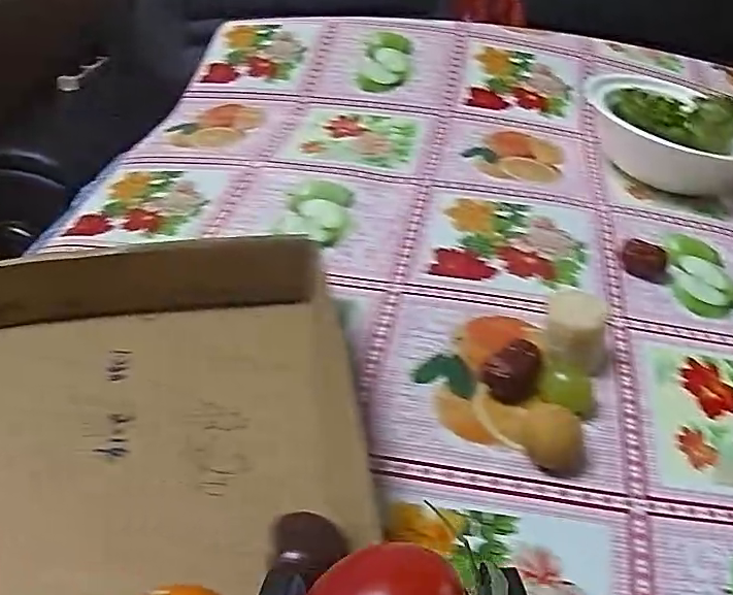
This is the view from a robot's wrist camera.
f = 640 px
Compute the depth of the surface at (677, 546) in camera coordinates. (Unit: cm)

The surface at (677, 546) sits about 21.6 centimetres away.

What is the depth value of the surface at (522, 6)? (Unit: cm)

Looks like 136.5 centimetres.

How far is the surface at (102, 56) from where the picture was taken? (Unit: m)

It's about 1.559 metres away.

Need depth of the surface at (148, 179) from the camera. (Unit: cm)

Its depth is about 45.3 centimetres.

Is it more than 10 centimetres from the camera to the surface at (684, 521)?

yes

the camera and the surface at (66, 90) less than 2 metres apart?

yes

